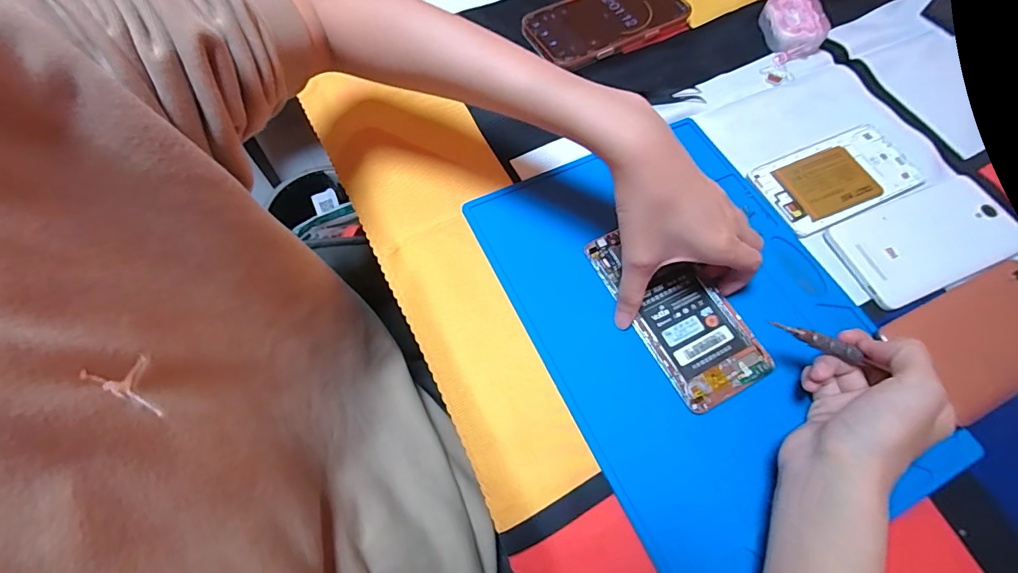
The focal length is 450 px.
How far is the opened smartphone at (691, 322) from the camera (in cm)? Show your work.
Edges: (612, 231), (729, 398)
True size across the line of sight ≈ 14.8 cm
Size in the image = sqrt((729 - 612)^2 + (398 - 231)^2) = 204 px
Distance from the camera = focal length * true size / size in the image = 450 * 14.8 / 204 = 32.6 cm
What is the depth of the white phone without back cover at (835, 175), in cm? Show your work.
Edges: (772, 206), (896, 149)
True size across the line of sight ≈ 11.6 cm
Size in the image = sqrt((896 - 772)^2 + (206 - 149)^2) = 136 px
Distance from the camera = focal length * true size / size in the image = 450 * 11.6 / 136 = 38.4 cm
